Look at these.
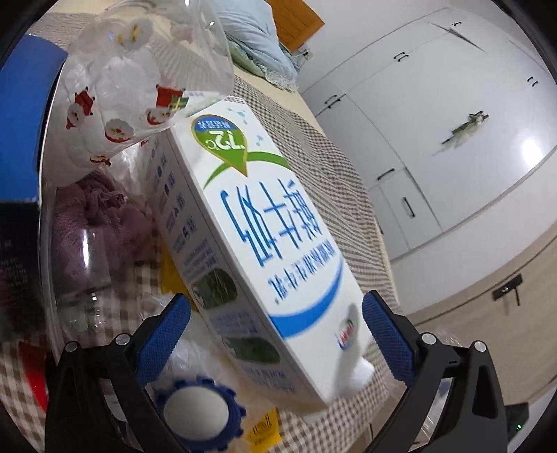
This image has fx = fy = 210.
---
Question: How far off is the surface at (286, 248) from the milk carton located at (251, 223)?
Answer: Approximately 0.026 m.

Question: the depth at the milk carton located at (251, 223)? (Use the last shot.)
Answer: About 0.115 m from the camera.

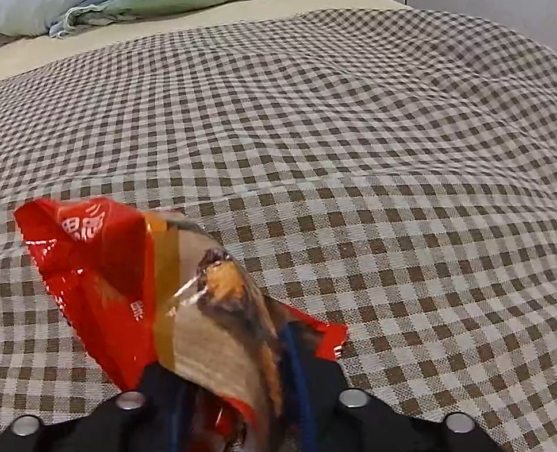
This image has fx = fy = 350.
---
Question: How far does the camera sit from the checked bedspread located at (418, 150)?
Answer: Looks like 0.203 m.

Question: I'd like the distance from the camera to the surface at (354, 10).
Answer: I'd estimate 0.407 m.

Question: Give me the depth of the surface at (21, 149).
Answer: The camera is 0.219 m from the surface at (21, 149).

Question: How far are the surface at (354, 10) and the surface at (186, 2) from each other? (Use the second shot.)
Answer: Somewhere around 0.338 m.

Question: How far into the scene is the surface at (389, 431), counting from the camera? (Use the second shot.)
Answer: Depth: 0.063 m.

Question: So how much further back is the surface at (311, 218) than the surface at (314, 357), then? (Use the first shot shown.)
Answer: 0.050 m more distance.

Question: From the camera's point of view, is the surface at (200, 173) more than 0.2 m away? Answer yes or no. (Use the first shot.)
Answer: no

